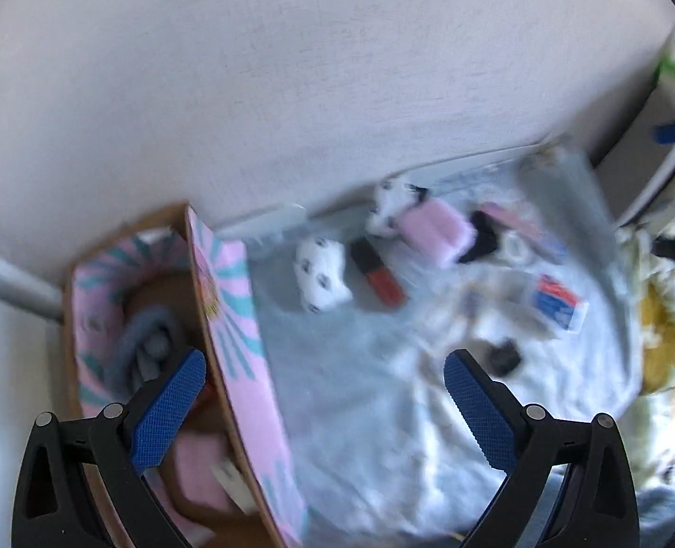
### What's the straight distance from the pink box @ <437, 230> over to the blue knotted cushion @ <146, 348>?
30.1 cm

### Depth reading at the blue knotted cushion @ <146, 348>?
22.3 cm

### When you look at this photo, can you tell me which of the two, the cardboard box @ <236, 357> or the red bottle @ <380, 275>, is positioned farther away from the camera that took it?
The red bottle

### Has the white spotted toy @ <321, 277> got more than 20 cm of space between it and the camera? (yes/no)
Yes

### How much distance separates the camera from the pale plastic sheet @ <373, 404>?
27.9 cm

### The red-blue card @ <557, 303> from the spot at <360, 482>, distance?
29.7 cm

